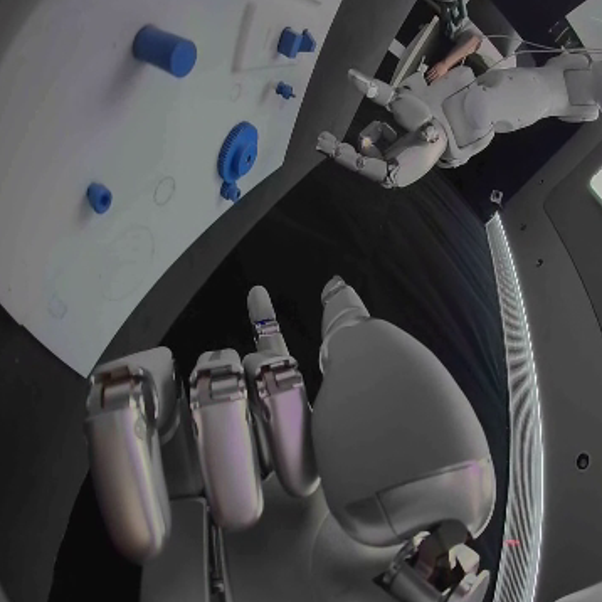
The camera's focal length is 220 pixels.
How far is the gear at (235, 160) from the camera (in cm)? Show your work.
Physical span ≈ 7.5 cm
Opposite edges: (221, 195), (250, 125)
Span in the image = √((250 - 221)² + (195 - 125)²) = 76 px
Distance from the camera = focal length · physical span / span in the image = 220 · 7.5 / 76 = 21.7 cm
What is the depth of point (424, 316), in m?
1.077
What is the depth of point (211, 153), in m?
0.182
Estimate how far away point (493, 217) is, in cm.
254.9
